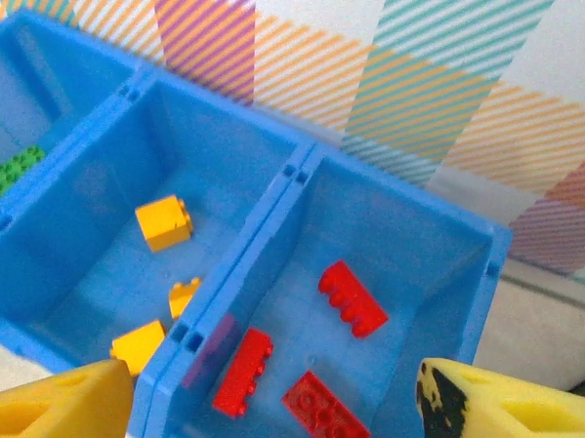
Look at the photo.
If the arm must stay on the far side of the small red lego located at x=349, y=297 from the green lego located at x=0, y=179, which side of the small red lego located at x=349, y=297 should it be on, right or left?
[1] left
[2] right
2
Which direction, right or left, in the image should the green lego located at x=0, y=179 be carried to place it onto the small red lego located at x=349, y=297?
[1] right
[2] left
1
